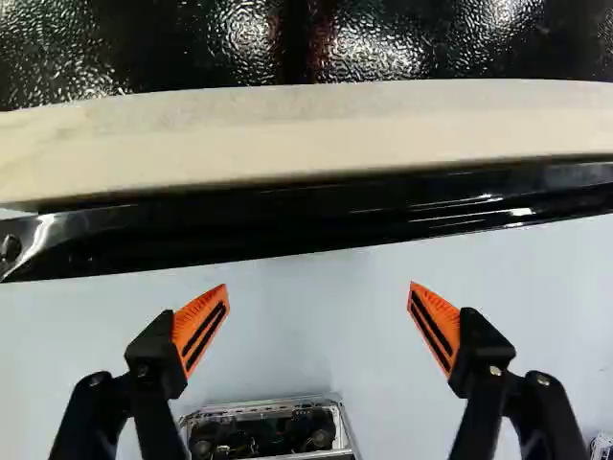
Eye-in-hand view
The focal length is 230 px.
Find the distance between the surface at (340, 285) and the camera.
90.7 centimeters

Give an estimate of the distance between the surface at (312, 410) and the surface at (216, 119).
94.2 centimeters

Checking: how far is the surface at (348, 287) from my camera right now?
91.0 centimeters

Is it the surface at (291, 363) or the surface at (216, 119) that's farther from the camera?
The surface at (291, 363)

Give me the range from the camera to the surface at (340, 309).
90.0 centimeters

